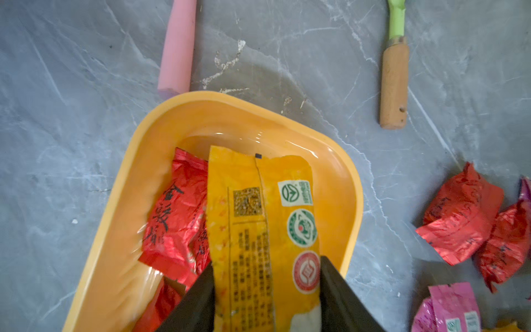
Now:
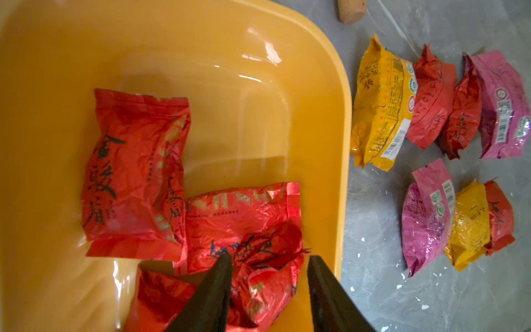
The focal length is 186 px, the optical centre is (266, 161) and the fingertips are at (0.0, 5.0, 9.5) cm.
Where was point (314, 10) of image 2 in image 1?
[357, 112]
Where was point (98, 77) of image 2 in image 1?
[180, 140]
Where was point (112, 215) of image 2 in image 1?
[161, 241]
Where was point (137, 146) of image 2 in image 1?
[190, 198]
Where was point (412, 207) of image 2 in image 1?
[424, 324]
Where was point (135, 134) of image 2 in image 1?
[191, 188]
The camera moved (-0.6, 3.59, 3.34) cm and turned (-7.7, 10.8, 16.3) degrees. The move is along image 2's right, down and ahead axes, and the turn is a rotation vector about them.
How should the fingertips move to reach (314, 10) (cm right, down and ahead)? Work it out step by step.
Same point in image 1: (357, 112)
Lens distortion: small, but non-square pixels can throw off triangulation
Estimated depth ≈ 17.6 cm
Right of the camera ≈ 4.6 cm
Down from the camera ≈ -13.4 cm
Offset = (right, down, depth) - fingertips = (4.6, -13.4, 17.6) - (0.0, 5.0, 9.5) = (4.6, -18.4, 8.1) cm
Between the fingers? no
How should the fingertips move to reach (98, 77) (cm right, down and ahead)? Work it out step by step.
Same point in image 1: (180, 140)
Lens distortion: small
Corrected for the turn = (180, 140) rotated by (7.7, -10.8, -16.3) degrees = (124, 145)
Parallax in y = 145 - 77 = 68 px
Pixels from centre = 145 - 161 = -16 px
Depth = (focal length · move down - pixels from centre · move ahead) / parallax = (186 · 3.59 - (-16) · 3.34) / 68 = (667.74 - (-53.44)) / 68 = 721.18 / 68 = 10.6 cm
Right of the camera ≈ -9.6 cm
Down from the camera ≈ -4.5 cm
Offset = (right, down, depth) - fingertips = (-9.6, -4.5, 10.6) - (0.0, 5.0, 9.5) = (-9.6, -9.5, 1.1) cm
Between the fingers? no
